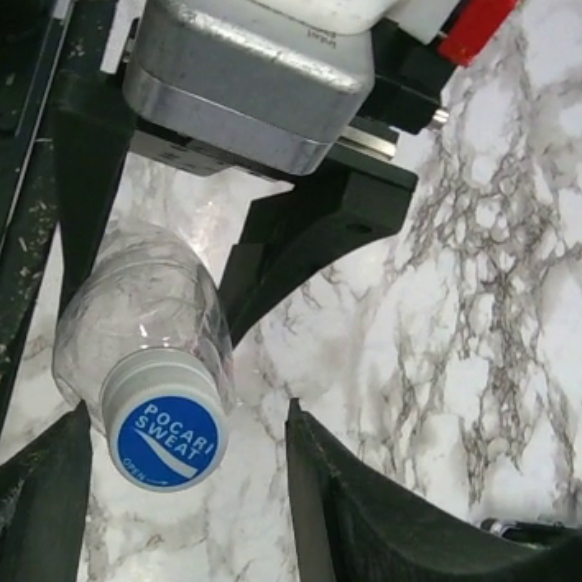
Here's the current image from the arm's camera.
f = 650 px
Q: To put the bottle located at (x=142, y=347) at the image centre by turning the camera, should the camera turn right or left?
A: left
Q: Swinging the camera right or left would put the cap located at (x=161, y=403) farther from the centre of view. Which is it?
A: right
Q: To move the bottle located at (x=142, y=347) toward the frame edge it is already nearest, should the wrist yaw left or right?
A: right
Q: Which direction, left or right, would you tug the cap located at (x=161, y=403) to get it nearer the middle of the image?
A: right
